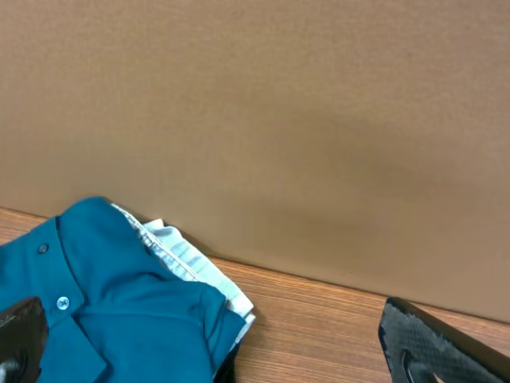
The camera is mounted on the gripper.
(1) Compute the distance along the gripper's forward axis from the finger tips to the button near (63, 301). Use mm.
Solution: 168 millimetres
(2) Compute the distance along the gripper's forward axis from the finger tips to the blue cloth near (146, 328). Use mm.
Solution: 159 millimetres
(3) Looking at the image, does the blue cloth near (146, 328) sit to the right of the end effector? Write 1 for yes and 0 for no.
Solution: 0
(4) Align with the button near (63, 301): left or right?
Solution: left
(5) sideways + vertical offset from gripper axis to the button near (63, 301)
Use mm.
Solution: 140 millimetres left / 157 millimetres down
